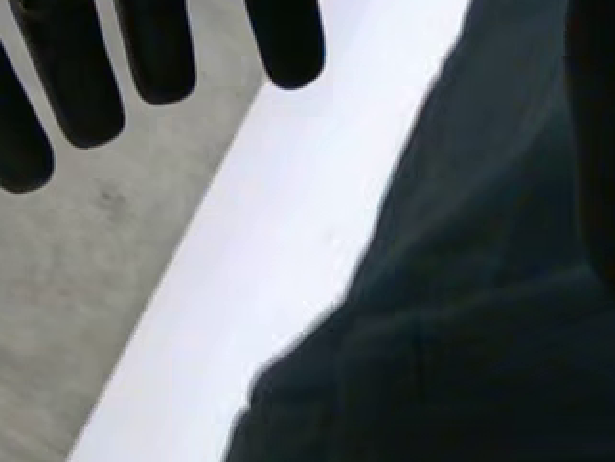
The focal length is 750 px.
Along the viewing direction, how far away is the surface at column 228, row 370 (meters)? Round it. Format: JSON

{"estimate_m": 0.43}

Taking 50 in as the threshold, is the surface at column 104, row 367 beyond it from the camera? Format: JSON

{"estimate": false}

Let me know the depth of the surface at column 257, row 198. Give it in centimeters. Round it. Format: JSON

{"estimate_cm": 58}

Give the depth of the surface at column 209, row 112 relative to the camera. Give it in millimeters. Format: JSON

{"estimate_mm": 749}

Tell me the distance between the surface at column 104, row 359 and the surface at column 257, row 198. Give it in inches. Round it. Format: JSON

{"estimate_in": 7}

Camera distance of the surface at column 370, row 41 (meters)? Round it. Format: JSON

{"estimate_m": 0.60}

